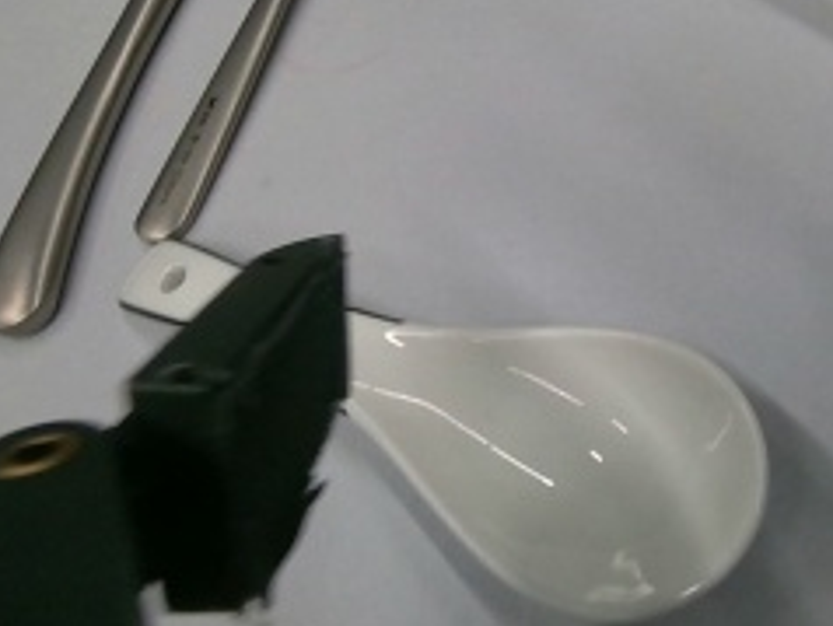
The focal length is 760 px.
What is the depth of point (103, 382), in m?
0.152
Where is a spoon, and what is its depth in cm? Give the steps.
Location: (572, 438)
Endpoints: (394, 461), (764, 487)
Apparent size = √((764 − 394)² + (487 − 461)²) = 371 px
Real size ≈ 5.6 cm
Depth = focal length × real size ÷ apparent size = 760 × 5.6 ÷ 371 = 11.5 cm
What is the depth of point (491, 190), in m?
0.158
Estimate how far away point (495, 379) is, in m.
0.126
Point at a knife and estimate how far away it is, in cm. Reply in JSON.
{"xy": [22, 278], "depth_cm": 16.4}
